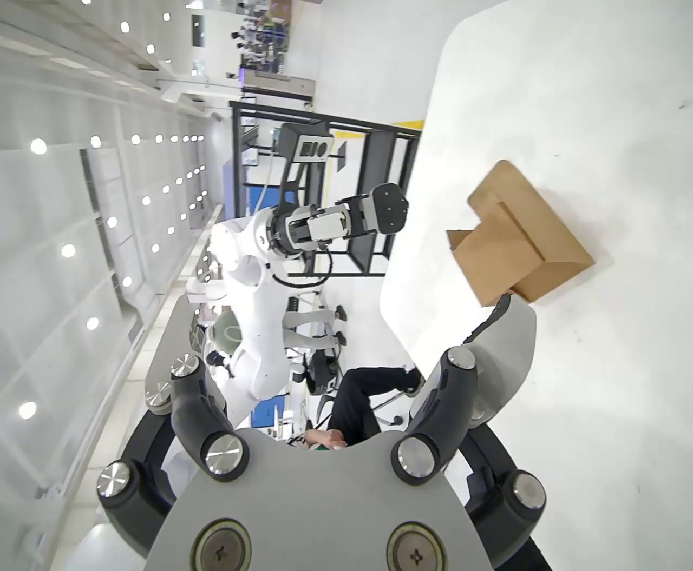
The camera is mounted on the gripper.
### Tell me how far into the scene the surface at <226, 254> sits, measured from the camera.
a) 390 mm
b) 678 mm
a)

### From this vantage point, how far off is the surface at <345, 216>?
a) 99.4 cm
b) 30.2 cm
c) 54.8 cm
b)

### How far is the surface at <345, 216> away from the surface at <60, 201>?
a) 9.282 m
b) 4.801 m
b)

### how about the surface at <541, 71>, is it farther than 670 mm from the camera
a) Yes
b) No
b)

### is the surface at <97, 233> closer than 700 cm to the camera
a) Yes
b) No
a)

